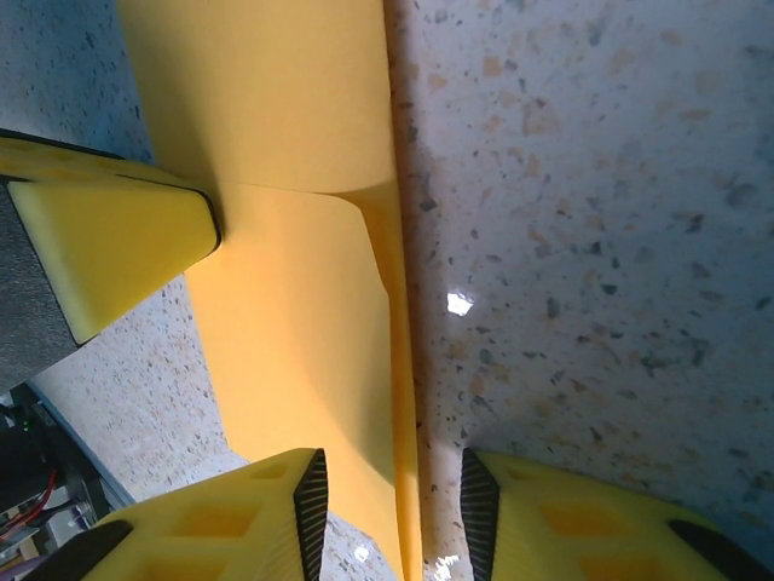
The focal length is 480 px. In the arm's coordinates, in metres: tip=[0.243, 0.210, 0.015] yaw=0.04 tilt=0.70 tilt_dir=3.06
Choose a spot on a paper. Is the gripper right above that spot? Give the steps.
Paper: at (264, 93)
Spot straight below the gripper: (421, 448)
Error right in the picture ≈ -0.040 m
Error up in the picture ≈ 0.070 m
Picture right, in the arm's axes = (cos(yaw), sin(yaw)) = (cos(0.04), sin(0.04)) = (0.999, 0.040)
Picture up, in the arm's axes = (-sin(yaw), cos(yaw)) = (-0.040, 0.999)
Move = error right · picture right + error up · picture up = -0.040 · (0.999, 0.040) + 0.070 · (-0.040, 0.999) = (-0.043, 0.068) m
Goal = tip + move = (0.243, 0.210) + (-0.043, 0.068) = (0.200, 0.278) m
Length of the move = √((-0.043)² + 0.068²) = 0.080 m
Lined up (within 0.02 m)? 0.080 ≥ 0.02, so no
